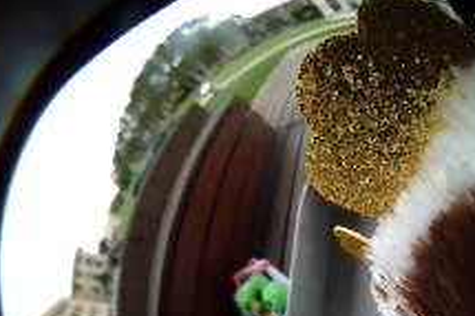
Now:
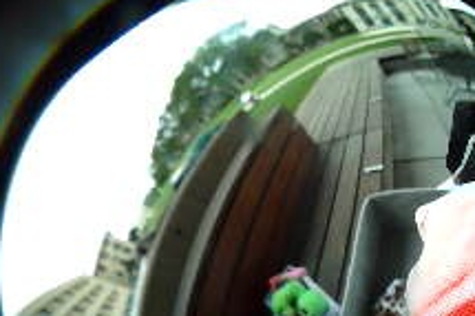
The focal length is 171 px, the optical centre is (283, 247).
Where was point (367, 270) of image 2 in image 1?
[316, 261]
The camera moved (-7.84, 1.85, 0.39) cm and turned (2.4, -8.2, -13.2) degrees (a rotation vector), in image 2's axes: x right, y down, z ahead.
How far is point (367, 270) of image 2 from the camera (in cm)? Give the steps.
In image 1: (316, 261)
Lens distortion: too large to triangulate
Depth by eye ≈ 37.5 cm
